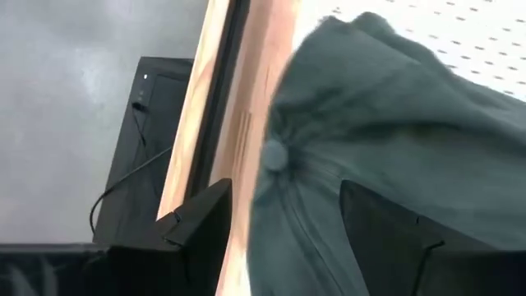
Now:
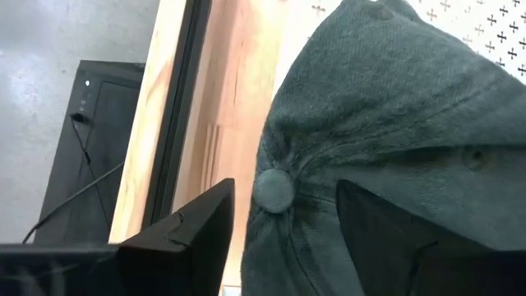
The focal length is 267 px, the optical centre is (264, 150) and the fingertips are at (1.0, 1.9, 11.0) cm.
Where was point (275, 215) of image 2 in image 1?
[275, 173]
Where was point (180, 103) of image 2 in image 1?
[219, 95]
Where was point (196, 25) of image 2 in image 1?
[235, 27]
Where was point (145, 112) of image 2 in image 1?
[191, 102]
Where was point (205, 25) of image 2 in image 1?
[242, 27]
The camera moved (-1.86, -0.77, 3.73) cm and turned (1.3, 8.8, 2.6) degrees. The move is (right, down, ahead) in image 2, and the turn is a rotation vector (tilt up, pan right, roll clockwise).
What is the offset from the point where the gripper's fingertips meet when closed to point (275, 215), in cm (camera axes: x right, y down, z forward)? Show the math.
In image 1: (275, 173)
Lens distortion: small
Without the rotation = (275, 173) rotated by (-1.3, -8.8, -2.6) degrees = (235, 180)
Disparity in x = 235 - 275 = -40 px
Pixels from centre = 235 - 264 = -29 px
Depth = (focal length * move right - pixels from centre * move ahead) / disparity = (267 * (-1.86) - (-29) * 3.73) / (-40) = (-496.62 - (-108.17)) / (-40) = -388.45 / (-40) = 9.7 cm
Right of the camera = (x - centre x) * depth / focal length = (275 - 264) * 9.7 / 267 = 0.4 cm
Down from the camera = (y - centre y) * depth / focal length = (215 - 150) * 9.7 / 267 = 2.4 cm
From the fingertips = (right, down, depth) - fingertips = (0.4, 2.4, 9.7) - (1.0, 1.9, 11.0) = (-0.6, 0.5, -1.3) cm
If I closed now, would that point be between the fingertips? yes
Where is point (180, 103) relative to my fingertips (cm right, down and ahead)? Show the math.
In image 1: (219, 95)
Lens distortion: small
Without the rotation = (219, 95) rotated by (-1.3, -8.8, -2.6) degrees = (173, 102)
Disparity in x = 173 - 180 = -7 px, too small to triangulate
Estimated depth ≈ 23.2 cm
Right of the camera = (x - centre x) * depth / focal length = (180 - 264) * 23.2 / 267 = -7.3 cm
Down from the camera = (y - centre y) * depth / focal length = (103 - 150) * 23.2 / 267 = -4.1 cm
From the fingertips = (right, down, depth) - fingertips = (-7.3, -4.1, 23.2) - (1.0, 1.9, 11.0) = (-8.3, -6.0, 12.2) cm
If I closed now, would that point be between the fingertips? no
